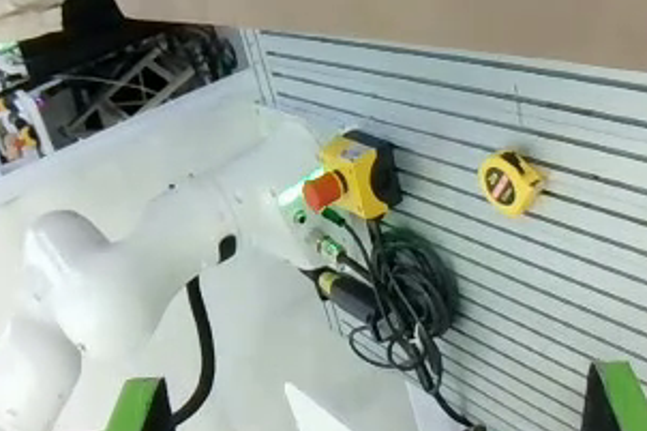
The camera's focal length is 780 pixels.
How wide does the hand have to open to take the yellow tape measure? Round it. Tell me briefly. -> About 6 cm, judging by the image.
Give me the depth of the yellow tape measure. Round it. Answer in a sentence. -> I'd say 71 cm.
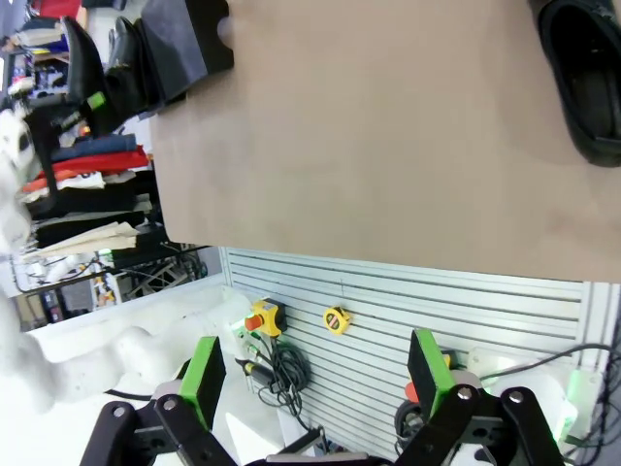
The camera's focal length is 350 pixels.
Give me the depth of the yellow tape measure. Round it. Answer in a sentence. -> I'd say 76 cm.
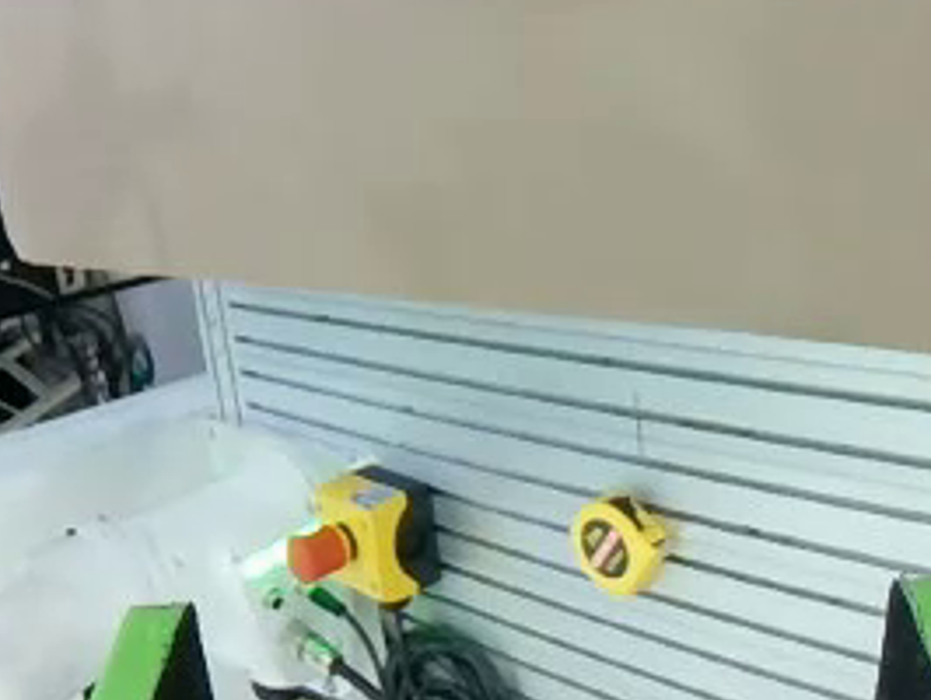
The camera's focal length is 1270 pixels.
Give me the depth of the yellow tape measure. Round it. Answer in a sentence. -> I'd say 75 cm.
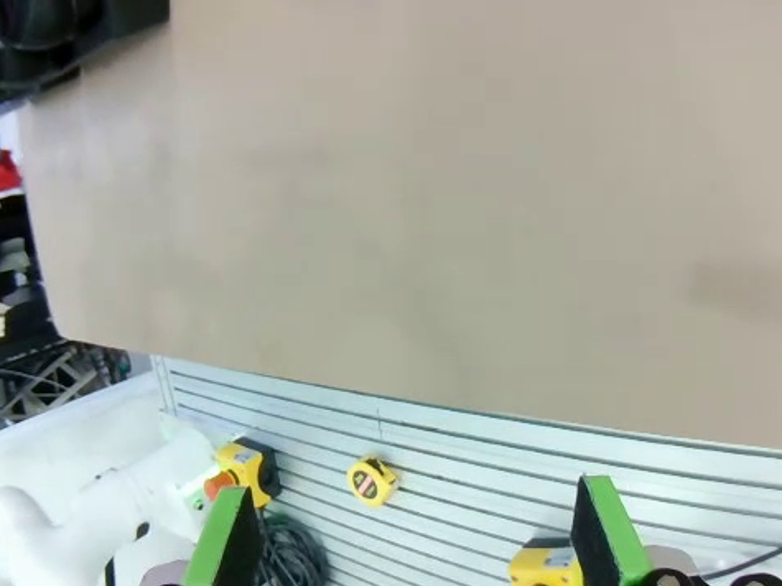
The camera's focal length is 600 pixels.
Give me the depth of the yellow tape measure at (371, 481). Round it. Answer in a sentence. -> I'd say 71 cm.
